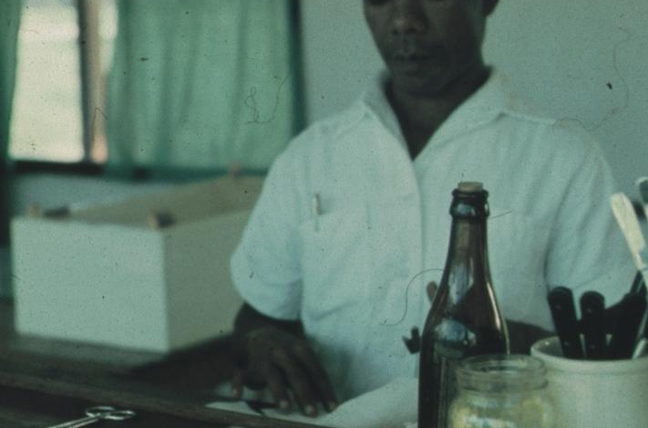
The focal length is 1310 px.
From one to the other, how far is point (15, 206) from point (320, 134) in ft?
9.65

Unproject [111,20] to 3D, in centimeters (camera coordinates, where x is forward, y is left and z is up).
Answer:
(456, 74, 68)

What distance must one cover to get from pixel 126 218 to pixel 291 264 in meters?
0.74

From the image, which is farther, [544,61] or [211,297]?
[211,297]

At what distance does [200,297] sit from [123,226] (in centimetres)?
18

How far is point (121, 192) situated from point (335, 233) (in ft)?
8.95

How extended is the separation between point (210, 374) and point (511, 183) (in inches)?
34.9

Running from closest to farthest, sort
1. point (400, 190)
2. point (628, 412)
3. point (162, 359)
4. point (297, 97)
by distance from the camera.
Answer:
point (628, 412), point (400, 190), point (162, 359), point (297, 97)

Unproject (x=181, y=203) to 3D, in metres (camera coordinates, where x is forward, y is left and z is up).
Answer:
(2.77, 0.30, 0.02)

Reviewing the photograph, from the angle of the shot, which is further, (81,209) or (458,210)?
(81,209)

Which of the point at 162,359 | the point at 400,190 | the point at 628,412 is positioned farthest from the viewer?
the point at 162,359

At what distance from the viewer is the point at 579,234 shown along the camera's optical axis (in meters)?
1.69

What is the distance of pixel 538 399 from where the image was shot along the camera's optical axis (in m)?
1.03

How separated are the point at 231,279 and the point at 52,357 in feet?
1.13

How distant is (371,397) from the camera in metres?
1.47

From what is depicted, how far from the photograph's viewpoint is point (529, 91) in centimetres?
209

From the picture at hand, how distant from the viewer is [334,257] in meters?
1.85

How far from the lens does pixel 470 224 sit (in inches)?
44.8

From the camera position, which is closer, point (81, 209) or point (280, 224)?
point (280, 224)

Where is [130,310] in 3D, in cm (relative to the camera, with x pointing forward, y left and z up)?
(233, 34, -17)

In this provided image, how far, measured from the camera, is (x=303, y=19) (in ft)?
10.3

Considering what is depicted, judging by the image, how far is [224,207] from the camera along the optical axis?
9.39ft

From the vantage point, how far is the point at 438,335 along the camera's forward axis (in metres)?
1.16
